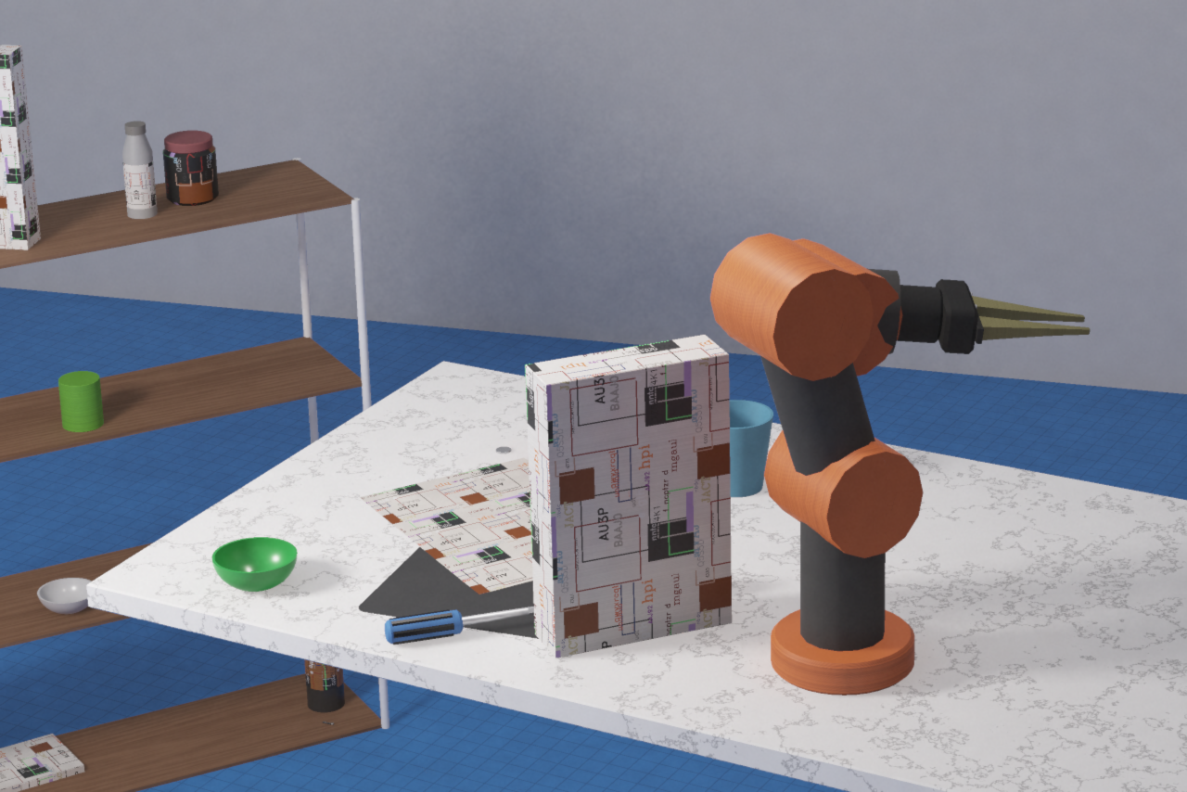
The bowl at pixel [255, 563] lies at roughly 3.46 metres from the camera.
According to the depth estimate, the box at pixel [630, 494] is 3.22 metres from the camera.
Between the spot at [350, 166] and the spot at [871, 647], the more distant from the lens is the spot at [350, 166].
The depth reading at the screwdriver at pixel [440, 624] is 3.29 metres.
